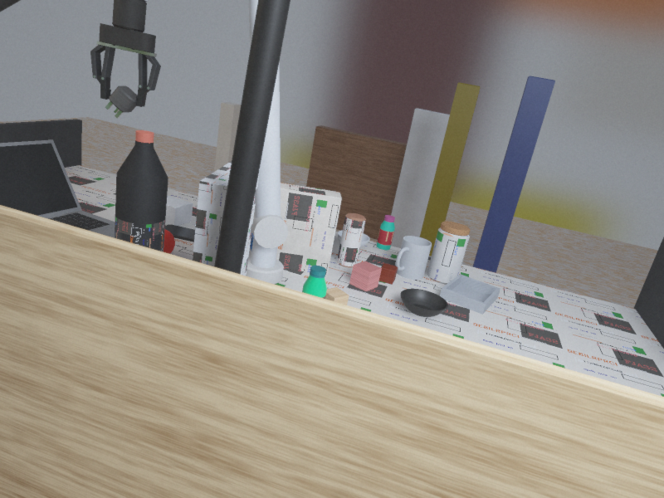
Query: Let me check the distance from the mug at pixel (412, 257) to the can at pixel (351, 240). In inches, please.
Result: Looks like 6 inches.
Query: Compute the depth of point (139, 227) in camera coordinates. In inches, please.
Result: About 35 inches from the camera.
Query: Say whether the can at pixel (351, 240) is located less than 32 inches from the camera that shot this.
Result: no
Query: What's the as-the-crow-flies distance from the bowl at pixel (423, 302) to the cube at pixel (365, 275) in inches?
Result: 6 inches
